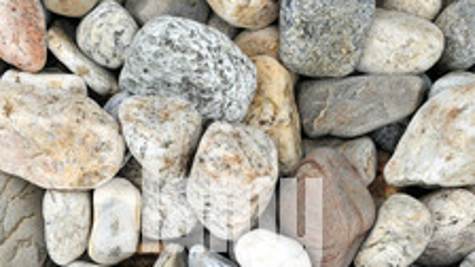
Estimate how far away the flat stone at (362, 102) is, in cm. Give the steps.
Edges: (298, 107), (426, 93)
Actual size ≈ 6.4 cm
Apparent size = √((426 - 298)² + (107 - 93)²) = 129 px
Focal length ≈ 1700 px
Distance from the camera = focal length × actual size / apparent size = 1700 × 6.4 / 129 = 84.3 cm
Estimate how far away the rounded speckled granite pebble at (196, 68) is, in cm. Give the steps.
Edges: (127, 47), (256, 91)
Actual size ≈ 6.5 cm
Apparent size = √((256 - 127)² + (91 - 47)²) = 136 px
Distance from the camera = focal length × actual size / apparent size = 1700 × 6.5 / 136 = 81.2 cm
